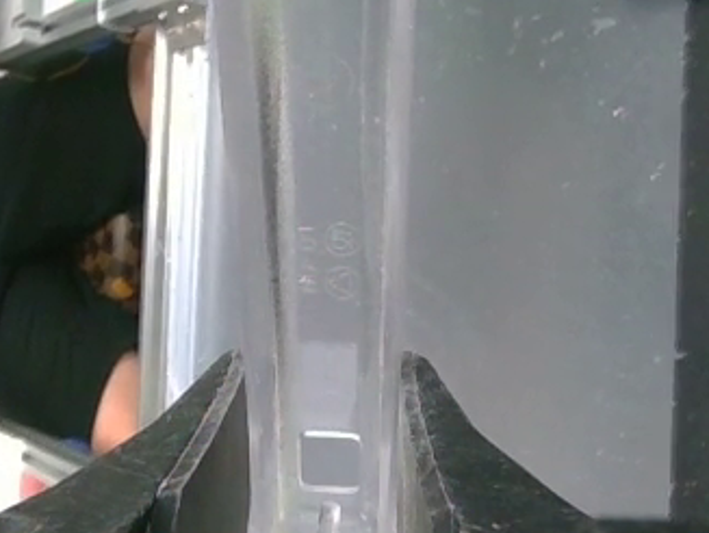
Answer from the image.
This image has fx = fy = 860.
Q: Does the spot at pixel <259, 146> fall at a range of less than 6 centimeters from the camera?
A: no
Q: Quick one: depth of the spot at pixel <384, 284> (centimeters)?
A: 13.7 centimeters
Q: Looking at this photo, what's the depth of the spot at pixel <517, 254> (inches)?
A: 17.2 inches
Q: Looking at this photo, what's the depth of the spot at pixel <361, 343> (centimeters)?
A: 14.1 centimeters
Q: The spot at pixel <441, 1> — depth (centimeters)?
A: 48.2 centimeters
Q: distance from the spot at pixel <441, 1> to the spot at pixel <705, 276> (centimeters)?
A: 22.0 centimeters
